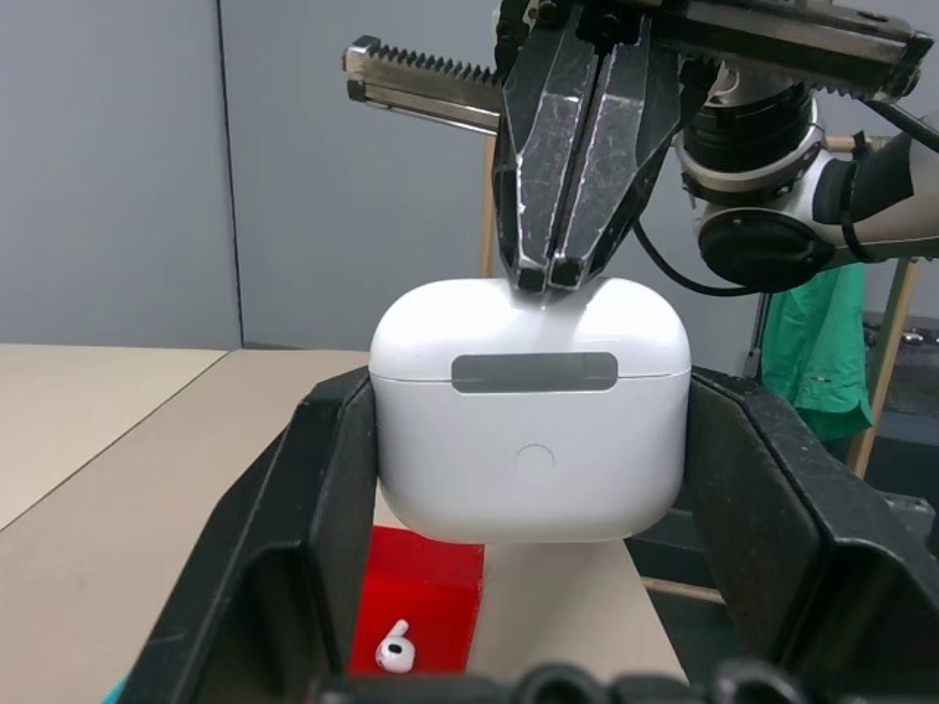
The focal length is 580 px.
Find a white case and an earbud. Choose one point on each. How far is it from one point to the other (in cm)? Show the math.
White case: pixel (533, 414), depth: about 8.8 cm
Earbud: pixel (396, 651), depth: about 26.9 cm
Offset in the image plane: about 13.8 cm
Depth offset = 26.9 - 8.8 = 18.1 cm
Distance = sqrt(offset in the image plane^2 + depth offset^2) = sqrt(13.8^2 + 18.1^2) = 22.8 cm
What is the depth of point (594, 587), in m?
0.320
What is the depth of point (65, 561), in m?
0.337
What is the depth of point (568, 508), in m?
0.091
